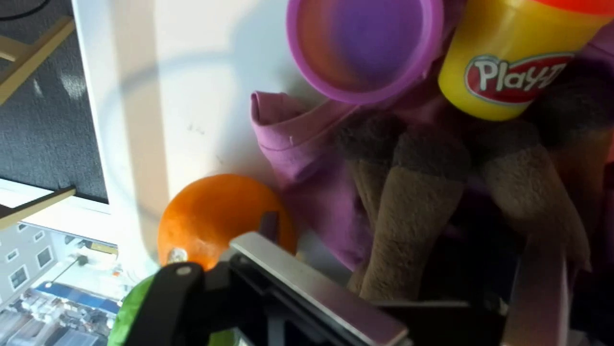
(1) I want to know how far pixel (230,99) is from the camera. Use millimeters.
Solution: 195 millimeters
(2) Report the depth value at pixel (469,90). Use millimeters.
Solution: 128 millimeters
(3) Quick check: how far is pixel (230,99) from pixel (312,330) (millimeters)?
Solution: 143 millimeters
(4) How much farther from the camera is pixel (63,129) than pixel (416,109) (millimeters)?
Solution: 1184 millimeters
